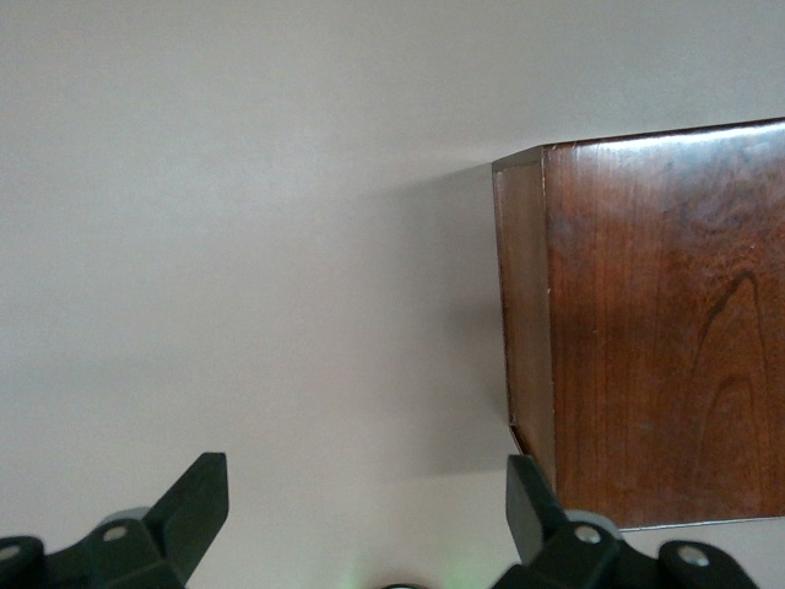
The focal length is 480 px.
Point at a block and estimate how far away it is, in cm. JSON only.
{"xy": [642, 242], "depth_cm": 37.3}
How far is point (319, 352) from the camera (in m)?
0.62
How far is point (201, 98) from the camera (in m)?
0.56
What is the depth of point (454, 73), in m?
0.55
